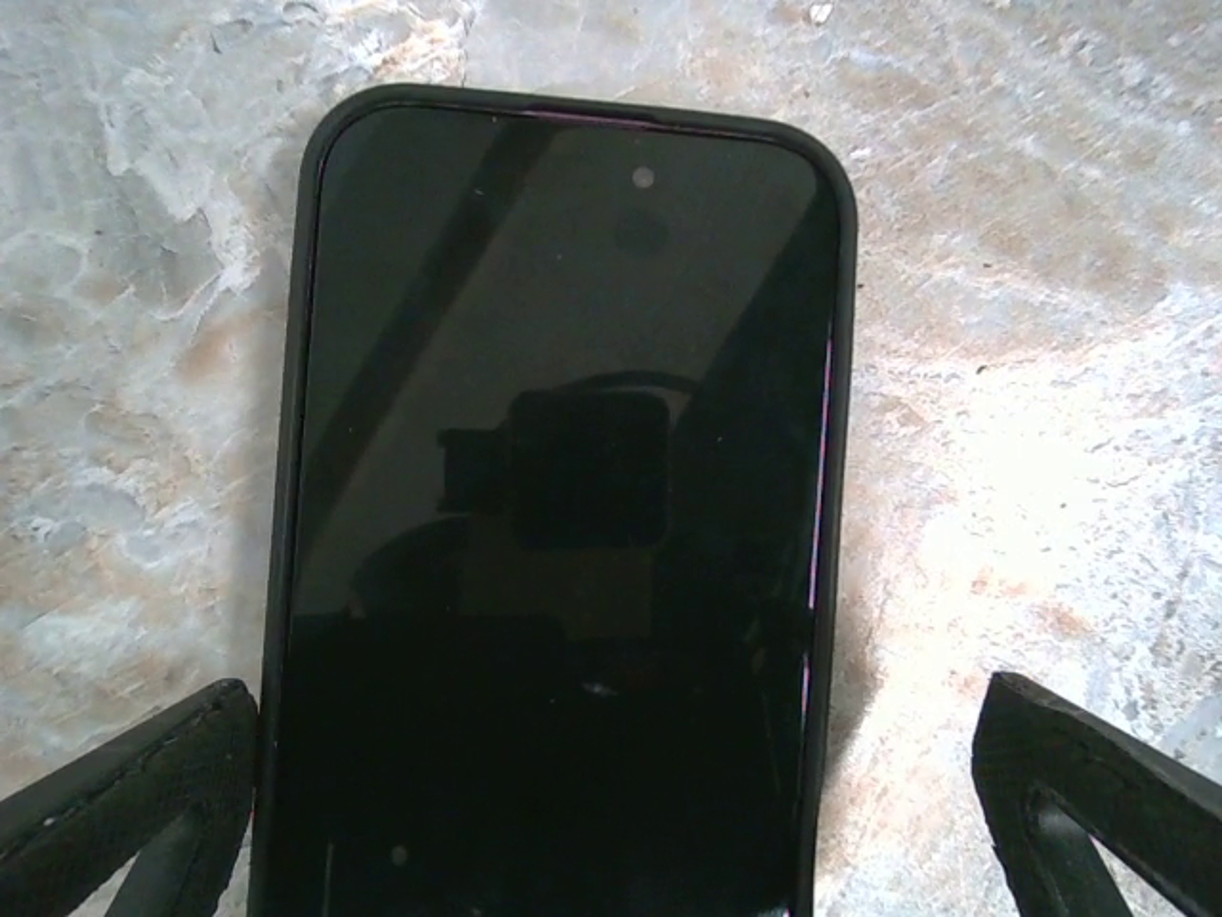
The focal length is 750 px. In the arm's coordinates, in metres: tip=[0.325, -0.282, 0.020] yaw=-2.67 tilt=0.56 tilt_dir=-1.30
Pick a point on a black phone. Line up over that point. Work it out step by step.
Black phone: at (554, 478)
Going straight down, the gripper lands at: (616, 713)
Offset right in the image ≈ -0.009 m
Offset up in the image ≈ 0.031 m
Image right, in the arm's axes = (cos(yaw), sin(yaw)) = (cos(-2.67), sin(-2.67)) = (-0.891, -0.454)
Image up, in the arm's axes = (-sin(yaw), cos(yaw)) = (0.454, -0.891)
Move = offset right · image right + offset up · image up = -0.009 · (-0.891, -0.454) + 0.031 · (0.454, -0.891) = (0.022, -0.024) m
Target = tip + move = (0.325, -0.282) + (0.022, -0.024) = (0.347, -0.306) m
Distance to move = √(0.022² + (-0.024)²) = 0.033 m
Lined up to begin with (within 0.02 m)? 0.033 ≥ 0.02, so no
